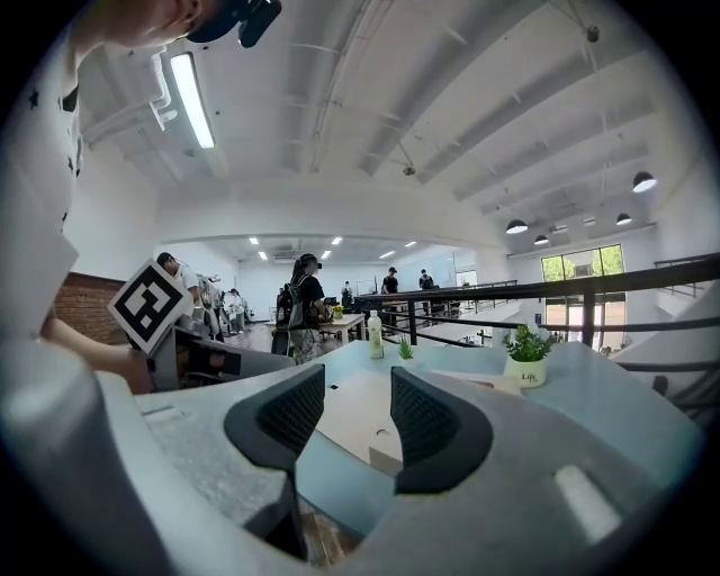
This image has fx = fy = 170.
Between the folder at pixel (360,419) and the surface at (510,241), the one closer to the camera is the folder at pixel (360,419).
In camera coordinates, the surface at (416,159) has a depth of 10.0 feet.
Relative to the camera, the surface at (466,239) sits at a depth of 14.3 feet.
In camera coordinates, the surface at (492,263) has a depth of 16.0 feet.
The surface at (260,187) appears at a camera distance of 8.4 feet.
